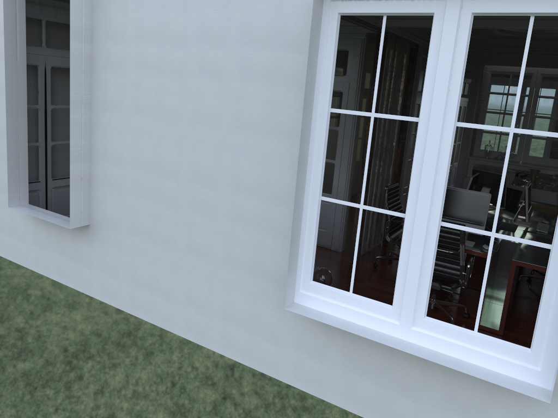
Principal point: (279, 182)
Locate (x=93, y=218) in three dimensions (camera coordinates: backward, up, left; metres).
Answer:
(-4.36, -0.33, 1.67)

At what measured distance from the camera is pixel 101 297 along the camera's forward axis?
445 centimetres

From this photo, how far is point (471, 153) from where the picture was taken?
790 centimetres

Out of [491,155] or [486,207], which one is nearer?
[486,207]

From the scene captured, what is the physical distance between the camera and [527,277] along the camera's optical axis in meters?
5.99

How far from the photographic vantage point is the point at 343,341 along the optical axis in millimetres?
3177

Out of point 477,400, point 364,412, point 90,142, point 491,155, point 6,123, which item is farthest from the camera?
point 491,155

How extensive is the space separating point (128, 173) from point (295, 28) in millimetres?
1902

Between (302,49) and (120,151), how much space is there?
1880 mm

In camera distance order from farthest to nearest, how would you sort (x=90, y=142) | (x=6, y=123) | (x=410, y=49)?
(x=410, y=49) → (x=6, y=123) → (x=90, y=142)

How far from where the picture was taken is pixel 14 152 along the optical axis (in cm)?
466

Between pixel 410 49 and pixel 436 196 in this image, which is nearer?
pixel 436 196

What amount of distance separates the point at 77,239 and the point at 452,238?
11.3 ft

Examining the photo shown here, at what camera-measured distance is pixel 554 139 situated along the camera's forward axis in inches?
294

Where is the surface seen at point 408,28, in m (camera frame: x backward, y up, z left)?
(-5.92, 1.89, -1.59)

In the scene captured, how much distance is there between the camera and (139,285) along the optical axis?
13.6 feet

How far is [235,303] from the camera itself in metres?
3.62

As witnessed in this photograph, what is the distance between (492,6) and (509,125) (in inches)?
238

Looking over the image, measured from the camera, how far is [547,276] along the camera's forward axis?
239 cm

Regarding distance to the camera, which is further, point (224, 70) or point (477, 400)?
point (224, 70)

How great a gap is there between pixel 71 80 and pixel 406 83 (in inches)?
172

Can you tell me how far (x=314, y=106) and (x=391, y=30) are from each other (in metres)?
3.09

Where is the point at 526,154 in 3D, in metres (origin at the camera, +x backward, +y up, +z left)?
(-7.71, 0.44, -3.95)
